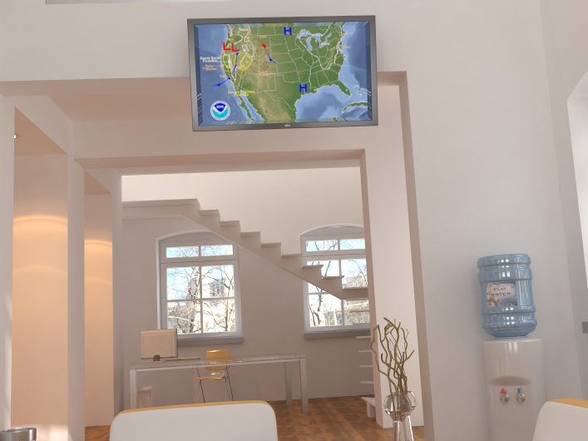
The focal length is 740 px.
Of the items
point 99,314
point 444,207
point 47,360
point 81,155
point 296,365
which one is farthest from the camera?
point 296,365

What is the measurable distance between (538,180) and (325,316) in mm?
8598

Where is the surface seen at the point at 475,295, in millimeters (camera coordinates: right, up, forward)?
(1350, -560, 5444)

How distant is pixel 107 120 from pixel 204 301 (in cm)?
635

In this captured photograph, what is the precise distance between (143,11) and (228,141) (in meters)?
2.54

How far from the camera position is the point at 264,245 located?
10.8 m

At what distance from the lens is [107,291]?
9.78m

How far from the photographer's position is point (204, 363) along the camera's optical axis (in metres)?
9.44

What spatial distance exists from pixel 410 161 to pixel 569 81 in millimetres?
1302

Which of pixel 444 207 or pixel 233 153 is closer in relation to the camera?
pixel 444 207

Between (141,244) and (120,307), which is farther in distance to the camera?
(141,244)

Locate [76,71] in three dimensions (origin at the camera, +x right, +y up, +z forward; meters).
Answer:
(-1.63, 1.12, 5.59)

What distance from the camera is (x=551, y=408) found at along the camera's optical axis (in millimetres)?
3403

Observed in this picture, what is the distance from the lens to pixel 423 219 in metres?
5.52

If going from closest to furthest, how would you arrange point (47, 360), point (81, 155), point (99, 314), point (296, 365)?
point (47, 360) → point (81, 155) → point (99, 314) → point (296, 365)

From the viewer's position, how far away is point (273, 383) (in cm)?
1156

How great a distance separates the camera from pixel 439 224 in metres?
5.52

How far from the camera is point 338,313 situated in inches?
545

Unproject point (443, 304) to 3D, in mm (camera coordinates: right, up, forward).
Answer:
(1108, -624, 5423)

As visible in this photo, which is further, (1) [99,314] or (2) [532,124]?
(1) [99,314]

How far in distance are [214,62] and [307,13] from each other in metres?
0.87

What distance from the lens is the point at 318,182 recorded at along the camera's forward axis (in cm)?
1206

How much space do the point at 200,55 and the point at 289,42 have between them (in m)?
0.66
